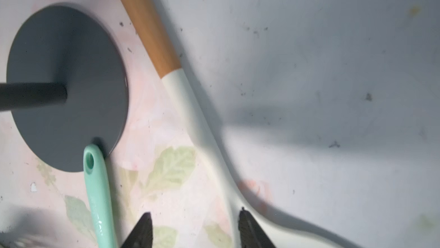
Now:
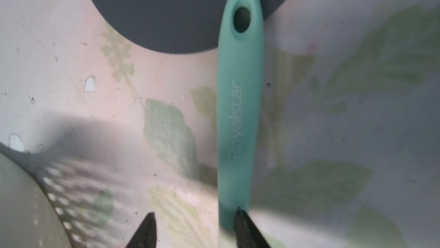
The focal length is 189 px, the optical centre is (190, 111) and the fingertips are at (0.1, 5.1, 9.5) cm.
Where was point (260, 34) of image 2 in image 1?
[99, 168]
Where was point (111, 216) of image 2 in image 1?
out of view
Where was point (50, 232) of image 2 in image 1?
out of view
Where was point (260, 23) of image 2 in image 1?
[100, 162]
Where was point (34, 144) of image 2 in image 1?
[6, 226]
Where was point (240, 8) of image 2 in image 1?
[91, 155]
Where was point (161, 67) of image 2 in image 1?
[68, 178]
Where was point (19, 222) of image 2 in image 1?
out of view
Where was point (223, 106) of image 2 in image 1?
[90, 206]
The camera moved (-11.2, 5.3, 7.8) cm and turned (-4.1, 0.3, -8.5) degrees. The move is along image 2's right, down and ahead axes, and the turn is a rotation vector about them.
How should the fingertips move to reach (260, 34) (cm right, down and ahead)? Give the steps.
Same point in image 1: (99, 168)
Lens distortion: small
With the camera's turn undone = (99, 168) rotated by (4.1, -0.3, 8.5) degrees = (93, 140)
Disparity in x = 93 - 260 = -167 px
Pixels from centre = 93 - 190 = -97 px
Depth = (focal length * move right - pixels from centre * move ahead) / disparity = (189 * (-11.2) - (-97) * 7.8) / (-167) = (-2116.8 - (-756.6)) / (-167) = -1360.2 / (-167) = 8.1 cm
Right of the camera: about 3.0 cm
Down from the camera: about -3.1 cm
Offset = (right, down, depth) - fingertips = (3.0, -3.1, 8.1) - (0.1, 5.1, 9.5) = (2.9, -8.2, -1.4) cm
Would the fingertips close on that exact spot? no
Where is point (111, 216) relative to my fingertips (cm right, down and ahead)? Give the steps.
Same point in image 1: out of view, so can't triangulate
Estimated depth: about 14.4 cm
Right of the camera: about -6.0 cm
Down from the camera: about 7.5 cm
Offset = (right, down, depth) - fingertips = (-6.0, 7.5, 14.4) - (0.1, 5.1, 9.5) = (-6.1, 2.4, 4.9) cm
Would the fingertips close on that exact spot? no
